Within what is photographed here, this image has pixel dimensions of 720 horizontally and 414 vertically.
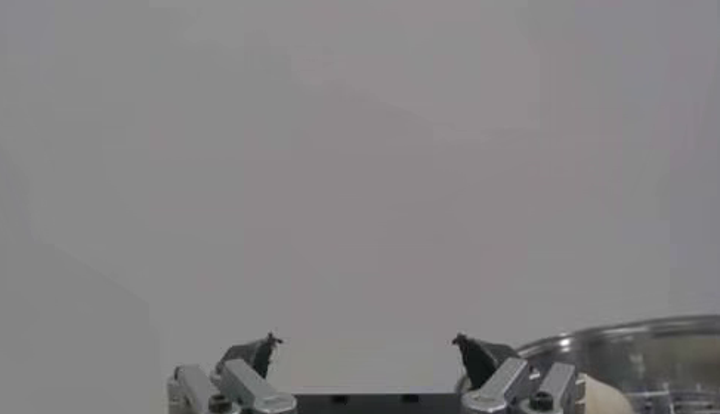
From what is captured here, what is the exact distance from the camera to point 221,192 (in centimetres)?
65.5

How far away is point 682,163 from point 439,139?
34.5cm

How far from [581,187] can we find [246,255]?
475 millimetres

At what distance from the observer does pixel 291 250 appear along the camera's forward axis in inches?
26.09

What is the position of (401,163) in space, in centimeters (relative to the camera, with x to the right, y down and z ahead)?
(5.6, -5.9, 67.7)

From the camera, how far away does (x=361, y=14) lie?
0.675m

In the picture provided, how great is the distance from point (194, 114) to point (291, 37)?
167 millimetres

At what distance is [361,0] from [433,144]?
0.713ft

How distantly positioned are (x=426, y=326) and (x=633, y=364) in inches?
10.18

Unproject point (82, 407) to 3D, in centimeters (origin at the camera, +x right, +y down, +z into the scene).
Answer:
(-38.0, 27.3, 63.1)

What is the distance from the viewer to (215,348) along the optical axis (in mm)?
651

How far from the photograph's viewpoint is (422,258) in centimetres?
67.5

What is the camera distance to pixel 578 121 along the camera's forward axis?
0.694m

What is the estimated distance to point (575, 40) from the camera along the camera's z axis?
69.8 cm

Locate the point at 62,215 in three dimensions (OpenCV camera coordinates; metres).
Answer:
(-0.399, 0.011, 0.634)

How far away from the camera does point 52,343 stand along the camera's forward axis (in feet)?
2.067

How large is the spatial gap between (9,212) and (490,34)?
27.31 inches

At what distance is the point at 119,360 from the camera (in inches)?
25.11
